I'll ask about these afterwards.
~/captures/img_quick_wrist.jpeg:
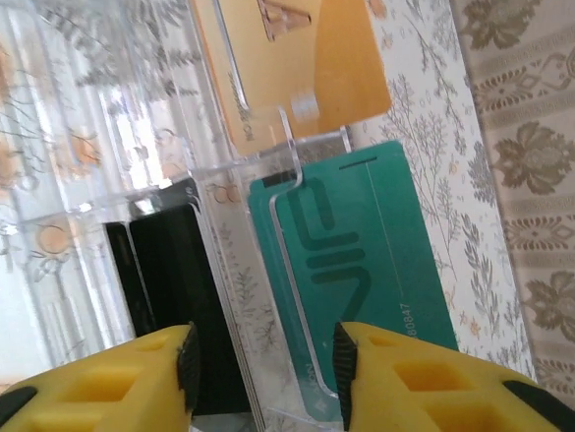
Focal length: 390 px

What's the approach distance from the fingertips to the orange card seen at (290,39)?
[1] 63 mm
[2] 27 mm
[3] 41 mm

[1] 63 mm

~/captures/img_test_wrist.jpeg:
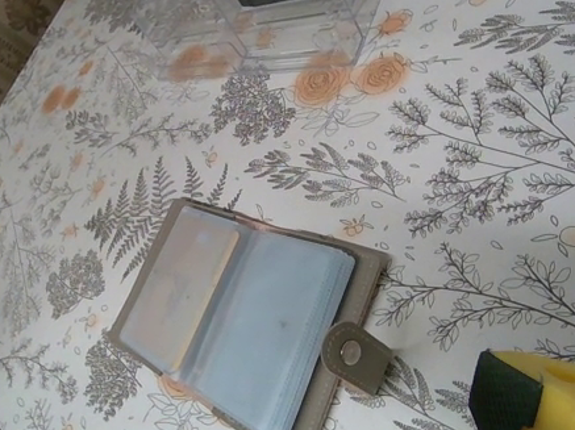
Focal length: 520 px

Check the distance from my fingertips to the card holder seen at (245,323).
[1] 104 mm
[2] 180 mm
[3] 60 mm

[2] 180 mm

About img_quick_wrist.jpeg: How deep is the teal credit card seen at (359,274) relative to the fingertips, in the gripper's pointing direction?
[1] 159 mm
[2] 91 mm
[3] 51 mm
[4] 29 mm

[4] 29 mm

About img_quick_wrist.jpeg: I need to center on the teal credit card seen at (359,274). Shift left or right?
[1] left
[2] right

[2] right

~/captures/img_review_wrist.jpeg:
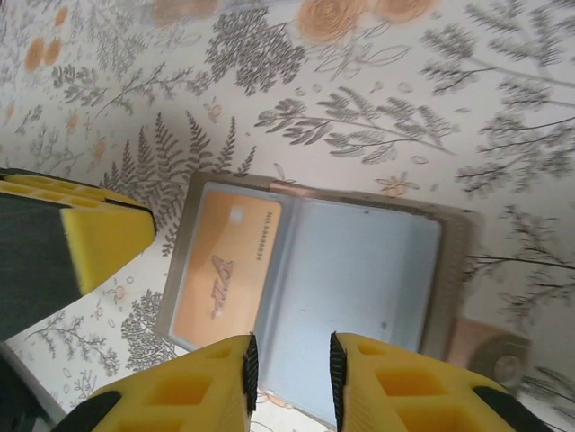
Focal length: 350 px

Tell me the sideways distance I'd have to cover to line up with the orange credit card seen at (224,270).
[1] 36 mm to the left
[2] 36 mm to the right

[1] 36 mm to the left

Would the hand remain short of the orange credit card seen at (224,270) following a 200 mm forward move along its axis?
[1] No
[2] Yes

[1] No

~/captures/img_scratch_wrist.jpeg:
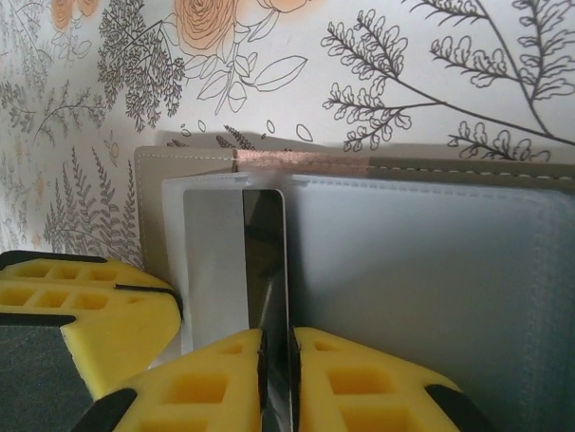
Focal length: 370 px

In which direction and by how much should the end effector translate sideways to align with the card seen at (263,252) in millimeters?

4 mm to the left.

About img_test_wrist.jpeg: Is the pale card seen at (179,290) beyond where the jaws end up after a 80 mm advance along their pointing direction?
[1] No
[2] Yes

[2] Yes

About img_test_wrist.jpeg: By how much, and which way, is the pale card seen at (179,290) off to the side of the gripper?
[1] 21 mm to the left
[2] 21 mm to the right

[1] 21 mm to the left

